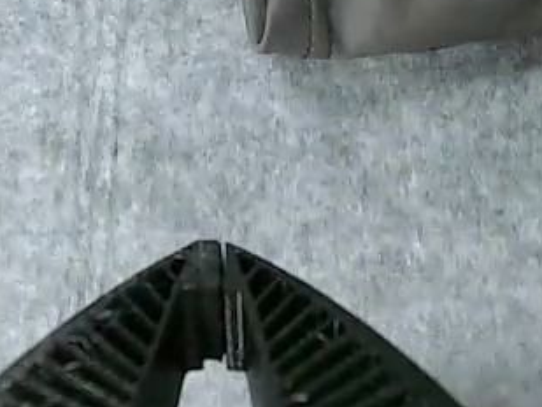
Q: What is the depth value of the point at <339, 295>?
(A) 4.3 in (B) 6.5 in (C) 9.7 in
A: C
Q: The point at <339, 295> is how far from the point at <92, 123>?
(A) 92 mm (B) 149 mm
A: A
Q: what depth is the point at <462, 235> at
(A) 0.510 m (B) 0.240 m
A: B
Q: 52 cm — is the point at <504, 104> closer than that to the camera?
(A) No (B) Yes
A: B
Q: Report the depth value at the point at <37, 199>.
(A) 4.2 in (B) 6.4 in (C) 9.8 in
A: C
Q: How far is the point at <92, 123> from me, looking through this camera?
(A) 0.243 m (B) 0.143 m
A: A
